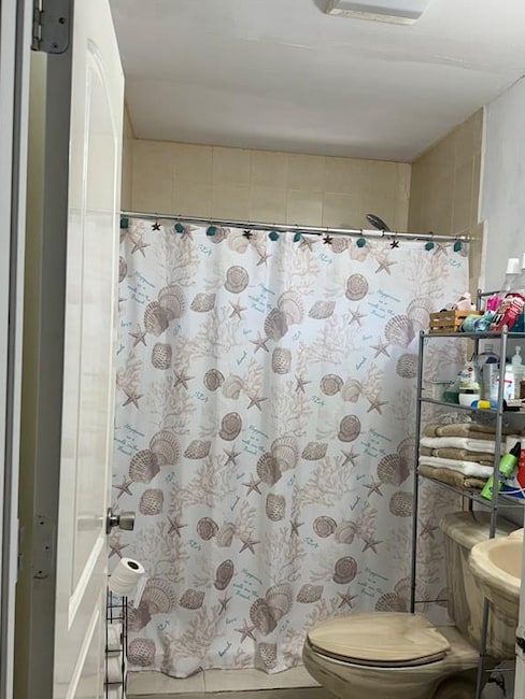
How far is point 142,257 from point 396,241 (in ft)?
3.24

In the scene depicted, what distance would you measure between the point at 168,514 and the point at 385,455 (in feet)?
2.92

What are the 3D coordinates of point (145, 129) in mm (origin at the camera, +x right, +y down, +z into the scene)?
(-515, -973, 2891)

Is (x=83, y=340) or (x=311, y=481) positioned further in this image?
(x=311, y=481)

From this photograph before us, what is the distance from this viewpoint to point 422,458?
2.30 metres

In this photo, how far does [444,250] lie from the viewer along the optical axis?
2.52 m

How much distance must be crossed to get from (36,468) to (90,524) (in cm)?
36

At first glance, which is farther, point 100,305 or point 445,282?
point 445,282

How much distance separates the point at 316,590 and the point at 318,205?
5.74 ft

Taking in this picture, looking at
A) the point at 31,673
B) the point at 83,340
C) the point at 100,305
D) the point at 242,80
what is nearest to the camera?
the point at 31,673

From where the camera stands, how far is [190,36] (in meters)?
2.06

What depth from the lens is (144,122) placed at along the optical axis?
2.80 m

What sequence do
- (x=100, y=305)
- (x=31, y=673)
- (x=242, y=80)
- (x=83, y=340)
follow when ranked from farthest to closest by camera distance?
(x=242, y=80) > (x=100, y=305) > (x=83, y=340) > (x=31, y=673)

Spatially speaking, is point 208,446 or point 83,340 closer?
point 83,340

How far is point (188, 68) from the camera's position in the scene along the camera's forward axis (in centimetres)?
230

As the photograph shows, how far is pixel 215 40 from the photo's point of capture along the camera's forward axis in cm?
208

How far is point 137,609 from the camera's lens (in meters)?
2.44

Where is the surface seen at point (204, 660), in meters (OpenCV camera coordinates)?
(-0.23, 1.23, 2.48)

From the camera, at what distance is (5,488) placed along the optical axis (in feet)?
2.30

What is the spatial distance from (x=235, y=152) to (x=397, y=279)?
1059 mm

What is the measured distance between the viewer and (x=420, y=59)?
211cm

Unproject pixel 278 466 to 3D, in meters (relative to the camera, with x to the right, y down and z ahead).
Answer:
(0.06, 0.46, 2.50)

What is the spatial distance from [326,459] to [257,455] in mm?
278
